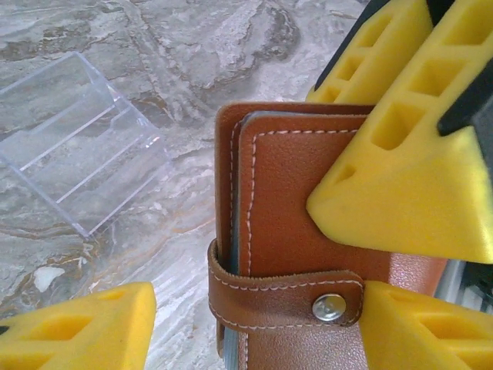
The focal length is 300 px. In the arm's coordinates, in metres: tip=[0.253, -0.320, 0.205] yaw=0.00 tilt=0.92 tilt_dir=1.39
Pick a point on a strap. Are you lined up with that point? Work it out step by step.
Strap: pixel (262, 287)
Going straight down, the gripper lands at: (254, 299)
Gap right in the image: about -0.002 m
Gap up in the image: about 0.001 m
Image right, in the arm's axes = (cos(yaw), sin(yaw)) = (cos(0.00), sin(0.00)) = (1.000, 0.000)
Image up, in the arm's axes = (-sin(yaw), cos(yaw)) = (0.000, 1.000)
Move = gap right * image right + gap up * image up = -0.002 * (1.000, 0.000) + 0.001 * (0.000, 1.000) = (-0.002, 0.001) m
Goal = tip + move = (0.253, -0.320) + (-0.002, 0.001) = (0.251, -0.319) m
Distance to move = sqrt((-0.002)^2 + 0.001^2) = 0.002 m
Lined up (within 0.02 m)? 0.002 < 0.02, so yes
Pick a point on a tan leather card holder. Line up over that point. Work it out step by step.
Tan leather card holder: pixel (293, 200)
Going straight down, the gripper lands at: (254, 299)
Gap right in the image: about 0.002 m
Gap up in the image: about 0.020 m
Image right, in the arm's axes = (cos(yaw), sin(yaw)) = (cos(0.00), sin(0.00)) = (1.000, 0.000)
Image up, in the arm's axes = (-sin(yaw), cos(yaw)) = (0.000, 1.000)
Move = gap right * image right + gap up * image up = 0.002 * (1.000, 0.000) + 0.020 * (0.000, 1.000) = (0.002, 0.020) m
Goal = tip + move = (0.253, -0.320) + (0.002, 0.020) = (0.255, -0.300) m
Distance to move = sqrt(0.002^2 + 0.020^2) = 0.02010 m
Lined up to begin with (within 0.02 m)? 0.02010 >= 0.02, so no
